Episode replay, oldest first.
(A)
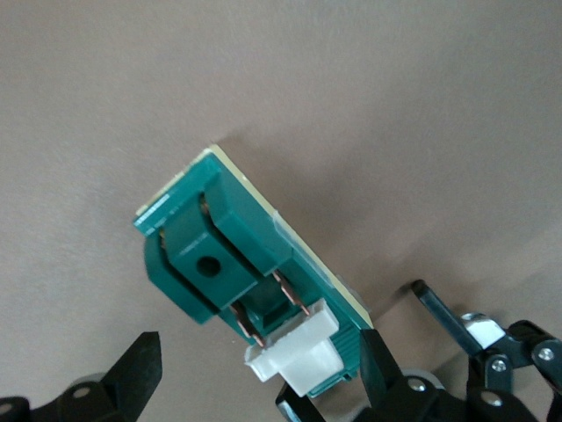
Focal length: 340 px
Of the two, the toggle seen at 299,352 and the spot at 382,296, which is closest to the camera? the toggle seen at 299,352
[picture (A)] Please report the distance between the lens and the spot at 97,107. 146mm
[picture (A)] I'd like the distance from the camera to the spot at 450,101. 149mm
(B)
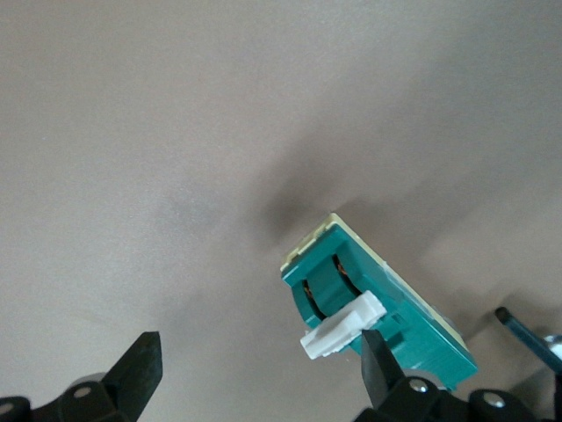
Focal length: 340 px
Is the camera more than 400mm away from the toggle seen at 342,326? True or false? false
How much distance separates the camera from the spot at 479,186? 189mm
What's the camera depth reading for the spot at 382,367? 116mm
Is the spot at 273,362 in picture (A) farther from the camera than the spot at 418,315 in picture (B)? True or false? false
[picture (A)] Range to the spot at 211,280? 118mm
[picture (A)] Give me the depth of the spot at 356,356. 154mm
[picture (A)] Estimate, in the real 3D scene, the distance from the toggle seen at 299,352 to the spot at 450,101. 125mm
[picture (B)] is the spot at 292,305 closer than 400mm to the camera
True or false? true
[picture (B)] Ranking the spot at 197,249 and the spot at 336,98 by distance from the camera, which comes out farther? the spot at 197,249
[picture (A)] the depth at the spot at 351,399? 203mm
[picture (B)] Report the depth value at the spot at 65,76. 191mm
